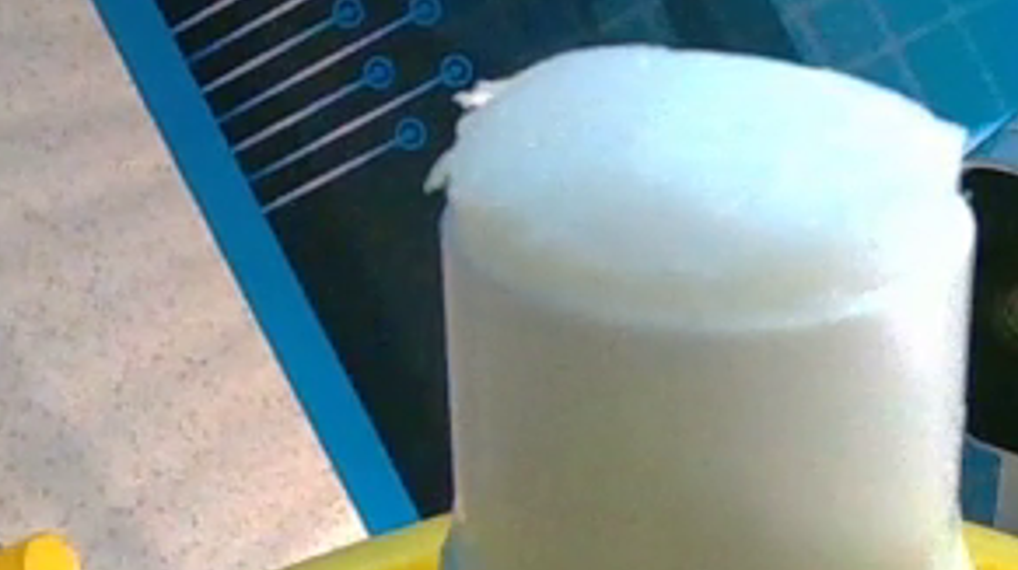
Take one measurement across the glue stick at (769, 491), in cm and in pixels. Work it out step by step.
Actual span ~ 2.1 cm
Edges: (456, 491), (953, 491)
Span in the image = 953 - 456 = 497 px
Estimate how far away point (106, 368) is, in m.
0.561
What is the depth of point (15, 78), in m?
0.595
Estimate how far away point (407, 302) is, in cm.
74.6
